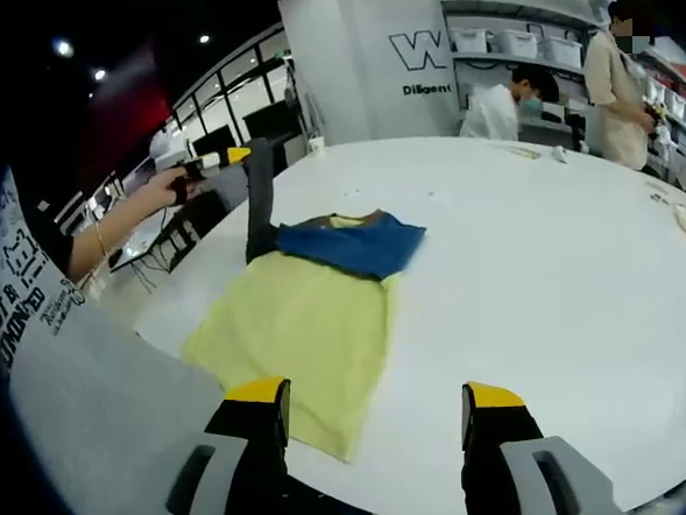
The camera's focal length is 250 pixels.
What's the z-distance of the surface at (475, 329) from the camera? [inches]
Estimated at 10.7 inches.
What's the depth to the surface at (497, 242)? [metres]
I'd say 0.383 metres.
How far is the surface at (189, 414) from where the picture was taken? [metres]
Approximately 0.281 metres.
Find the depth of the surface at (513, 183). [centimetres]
It's about 54.4 centimetres away.
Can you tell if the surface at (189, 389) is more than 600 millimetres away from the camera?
no
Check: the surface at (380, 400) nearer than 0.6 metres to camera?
yes
